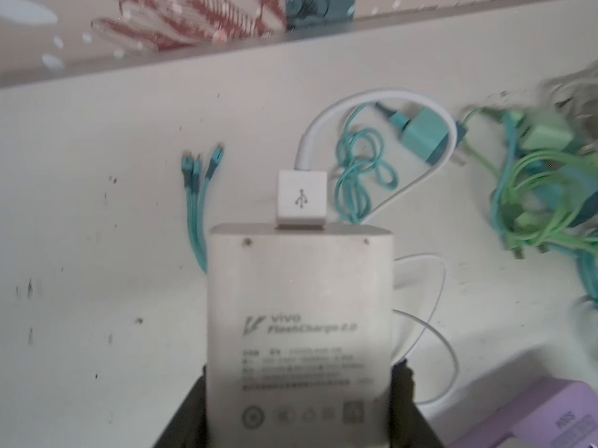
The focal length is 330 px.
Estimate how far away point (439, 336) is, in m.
0.26
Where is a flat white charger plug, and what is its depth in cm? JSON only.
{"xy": [299, 303], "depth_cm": 7.4}
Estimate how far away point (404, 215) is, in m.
0.30
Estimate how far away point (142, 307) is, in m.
0.27
